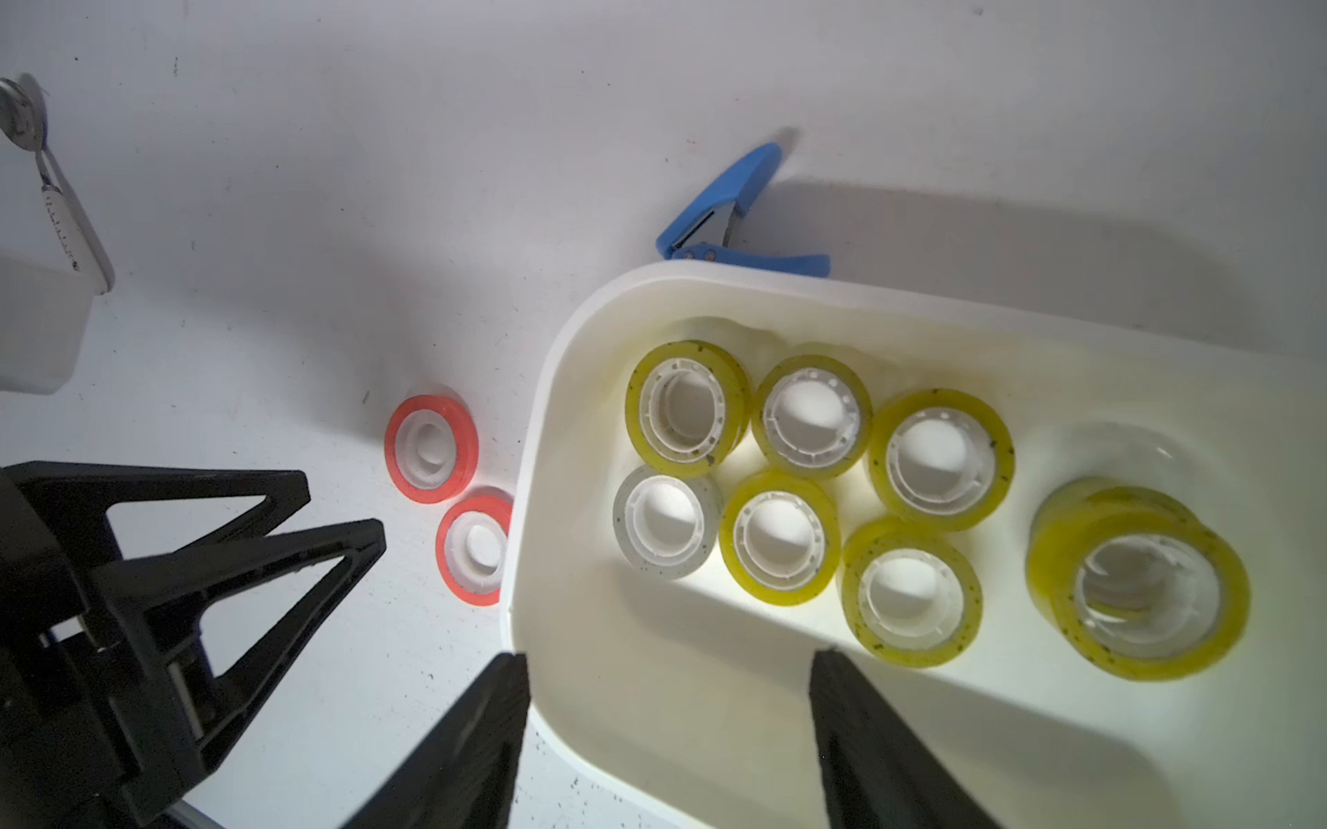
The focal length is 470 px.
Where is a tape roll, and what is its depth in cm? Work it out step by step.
Position in the image: (688, 389)
Opposite edges: (625, 409), (750, 409)
Apparent size = 750 - 625 = 125 px
Physical size: about 5.0 cm
Depth = focal length * physical size / apparent size = 470 * 5.0 / 125 = 18.8 cm
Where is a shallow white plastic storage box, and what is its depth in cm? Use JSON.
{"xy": [670, 669], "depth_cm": 21.1}
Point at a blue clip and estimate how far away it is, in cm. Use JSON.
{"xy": [697, 234], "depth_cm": 19.3}
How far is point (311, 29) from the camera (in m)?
0.27
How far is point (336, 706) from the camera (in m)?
0.27
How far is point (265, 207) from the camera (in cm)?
28.2
